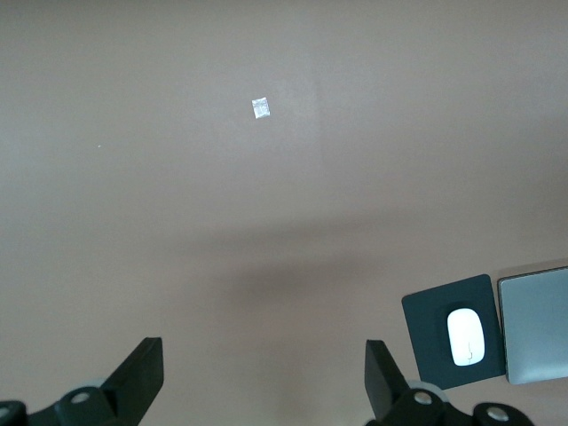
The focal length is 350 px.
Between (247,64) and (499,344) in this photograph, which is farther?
(499,344)

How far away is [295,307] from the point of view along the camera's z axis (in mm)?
623

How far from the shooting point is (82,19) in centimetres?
54.0

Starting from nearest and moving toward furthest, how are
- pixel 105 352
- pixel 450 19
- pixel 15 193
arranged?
pixel 450 19, pixel 15 193, pixel 105 352

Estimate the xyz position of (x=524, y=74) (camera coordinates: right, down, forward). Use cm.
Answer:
(38.2, -22.9, 54.7)

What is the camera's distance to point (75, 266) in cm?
61.5

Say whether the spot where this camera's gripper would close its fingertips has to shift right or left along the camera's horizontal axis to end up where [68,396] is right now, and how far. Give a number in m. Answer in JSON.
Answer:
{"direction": "left", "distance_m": 0.058}

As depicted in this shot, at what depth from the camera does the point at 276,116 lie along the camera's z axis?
22.23 inches

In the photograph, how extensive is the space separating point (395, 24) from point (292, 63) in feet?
0.563

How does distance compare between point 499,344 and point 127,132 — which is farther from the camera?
point 499,344

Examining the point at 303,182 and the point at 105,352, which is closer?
the point at 303,182

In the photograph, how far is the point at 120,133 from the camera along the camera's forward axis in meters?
0.572

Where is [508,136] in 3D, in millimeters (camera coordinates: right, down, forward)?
(368, -134, 565)

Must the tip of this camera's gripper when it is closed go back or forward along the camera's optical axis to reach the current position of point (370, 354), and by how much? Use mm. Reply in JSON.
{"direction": "back", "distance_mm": 23}

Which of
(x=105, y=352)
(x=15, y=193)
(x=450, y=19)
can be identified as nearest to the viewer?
(x=450, y=19)

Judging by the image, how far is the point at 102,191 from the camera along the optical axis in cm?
59.0

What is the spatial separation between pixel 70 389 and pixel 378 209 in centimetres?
67.5

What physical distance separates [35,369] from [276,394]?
1.523 feet

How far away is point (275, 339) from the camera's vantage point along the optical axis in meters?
0.636

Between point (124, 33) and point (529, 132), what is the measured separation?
0.677 meters

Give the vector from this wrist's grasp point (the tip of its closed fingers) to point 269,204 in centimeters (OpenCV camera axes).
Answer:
(-2.0, -8.3, 42.7)

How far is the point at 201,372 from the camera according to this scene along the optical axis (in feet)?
2.131

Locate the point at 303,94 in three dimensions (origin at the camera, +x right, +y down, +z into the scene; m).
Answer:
(0.026, -0.199, 0.558)

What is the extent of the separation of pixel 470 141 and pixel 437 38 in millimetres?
173

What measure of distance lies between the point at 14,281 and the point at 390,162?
2.308 ft

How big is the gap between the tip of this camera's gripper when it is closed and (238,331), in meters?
0.499

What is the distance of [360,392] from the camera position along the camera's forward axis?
653 millimetres
